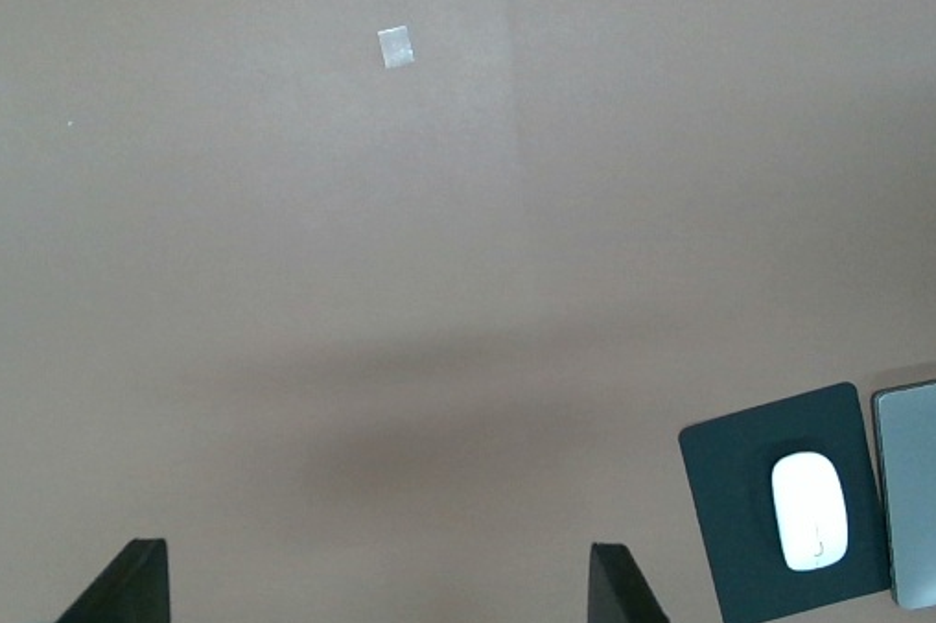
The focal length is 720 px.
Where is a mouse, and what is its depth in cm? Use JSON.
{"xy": [809, 511], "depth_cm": 62.4}
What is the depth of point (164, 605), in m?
0.154
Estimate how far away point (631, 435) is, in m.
0.632
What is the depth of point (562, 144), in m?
0.594
